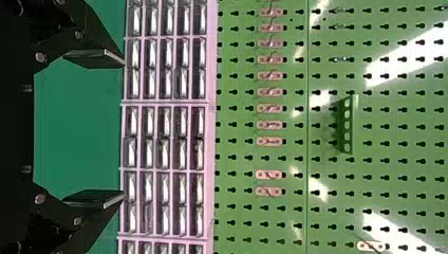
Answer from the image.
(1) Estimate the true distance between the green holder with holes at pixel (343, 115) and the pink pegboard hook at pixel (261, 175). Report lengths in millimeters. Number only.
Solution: 290
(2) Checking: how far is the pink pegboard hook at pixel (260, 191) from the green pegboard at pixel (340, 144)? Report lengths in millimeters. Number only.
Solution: 268
